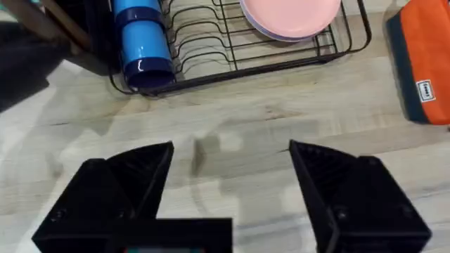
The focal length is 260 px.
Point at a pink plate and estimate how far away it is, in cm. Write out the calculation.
Position in the image: (292, 15)
Opposite edges: (249, 21), (331, 21)
Apparent size = 331 - 249 = 82 px
Actual size ≈ 13.7 cm
Distance = focal length × actual size / apparent size = 260 × 13.7 / 82 = 43.4 cm
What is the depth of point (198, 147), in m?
0.450
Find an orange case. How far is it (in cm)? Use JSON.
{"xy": [422, 64], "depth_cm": 44.4}
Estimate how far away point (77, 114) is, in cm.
44.3
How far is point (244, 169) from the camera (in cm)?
45.2
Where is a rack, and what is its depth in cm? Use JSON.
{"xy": [232, 56], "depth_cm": 47.3}
